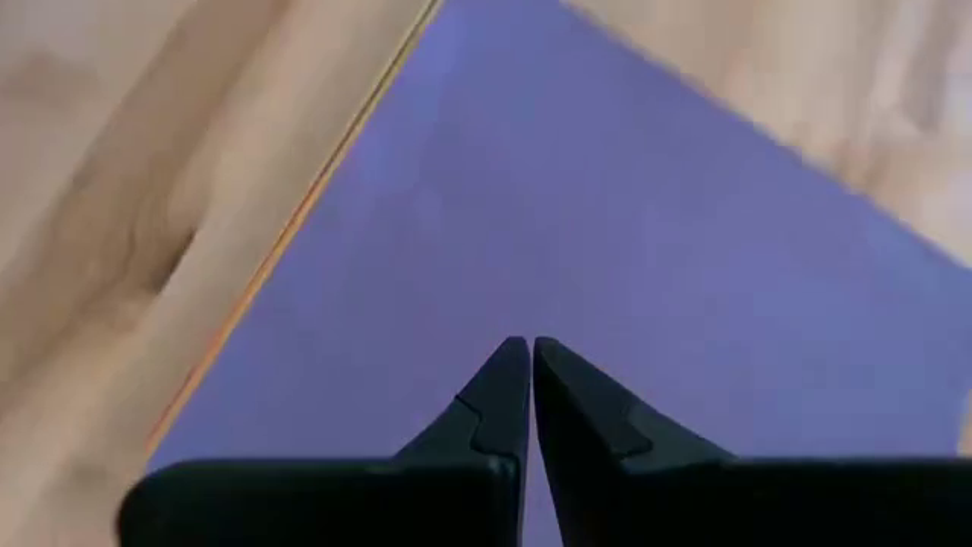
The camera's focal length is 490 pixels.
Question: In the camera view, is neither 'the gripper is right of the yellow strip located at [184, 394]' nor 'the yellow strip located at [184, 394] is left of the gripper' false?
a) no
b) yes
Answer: b

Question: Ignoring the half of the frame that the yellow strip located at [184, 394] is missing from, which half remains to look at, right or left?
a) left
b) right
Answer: a

